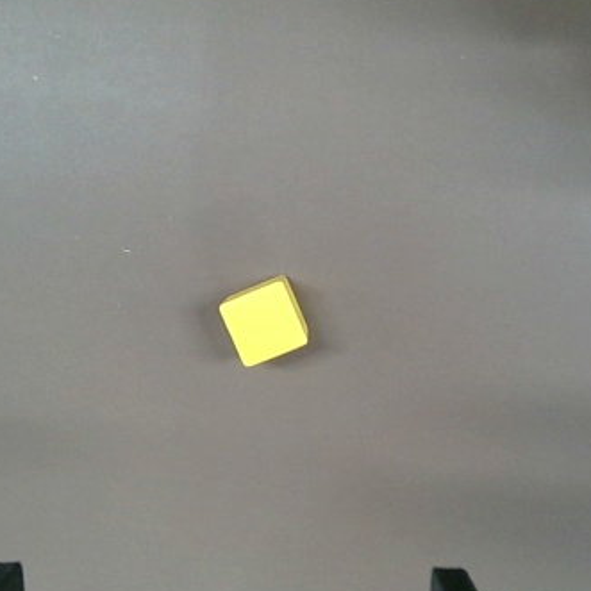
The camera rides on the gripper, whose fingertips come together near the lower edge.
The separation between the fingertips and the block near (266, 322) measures 33.3 centimeters.
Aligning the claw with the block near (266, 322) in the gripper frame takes 0.5 centimeters right and 2.9 centimeters up.
